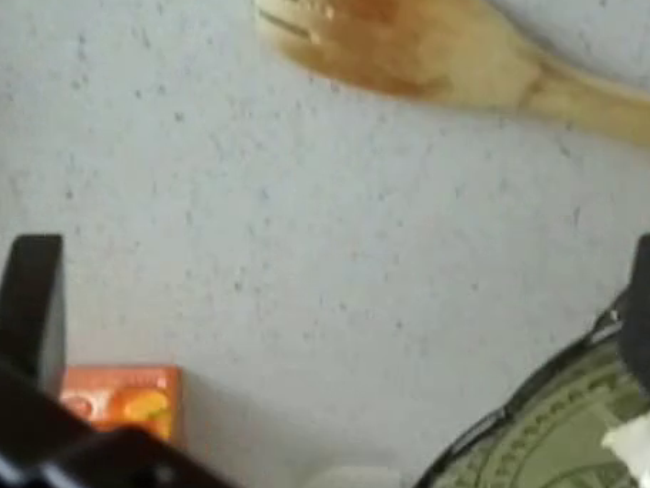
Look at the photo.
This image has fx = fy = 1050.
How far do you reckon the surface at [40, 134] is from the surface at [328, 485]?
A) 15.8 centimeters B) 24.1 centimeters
B)
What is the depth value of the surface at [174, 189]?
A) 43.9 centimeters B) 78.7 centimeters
A)
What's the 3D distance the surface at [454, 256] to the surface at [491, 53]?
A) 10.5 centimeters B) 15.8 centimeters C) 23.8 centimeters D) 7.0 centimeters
A)
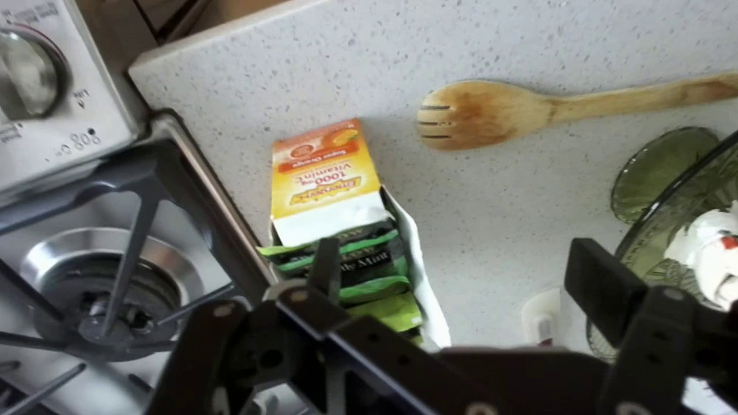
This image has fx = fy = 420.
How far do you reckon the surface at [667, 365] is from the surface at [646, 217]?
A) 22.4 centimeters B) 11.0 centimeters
A)
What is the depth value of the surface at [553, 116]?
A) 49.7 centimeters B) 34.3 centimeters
B)
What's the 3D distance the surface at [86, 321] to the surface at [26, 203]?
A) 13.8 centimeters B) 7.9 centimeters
A)
